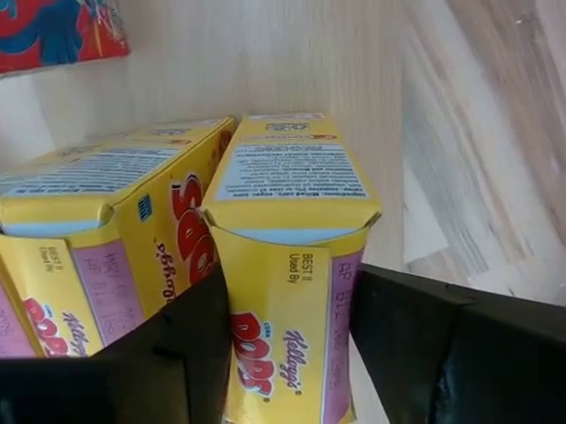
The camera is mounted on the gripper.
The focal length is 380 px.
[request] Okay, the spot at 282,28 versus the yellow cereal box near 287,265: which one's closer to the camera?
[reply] The yellow cereal box near 287,265 is closer to the camera.
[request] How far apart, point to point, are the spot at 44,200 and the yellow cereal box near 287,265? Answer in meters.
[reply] Estimated: 0.063 m.
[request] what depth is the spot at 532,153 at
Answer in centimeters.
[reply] 23.8 cm from the camera.
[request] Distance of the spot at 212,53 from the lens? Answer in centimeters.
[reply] 18.5 cm from the camera.
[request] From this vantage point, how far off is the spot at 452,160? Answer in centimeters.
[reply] The spot at 452,160 sits about 24.5 cm away.
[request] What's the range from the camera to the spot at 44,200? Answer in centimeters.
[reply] Roughly 9.2 cm from the viewpoint.
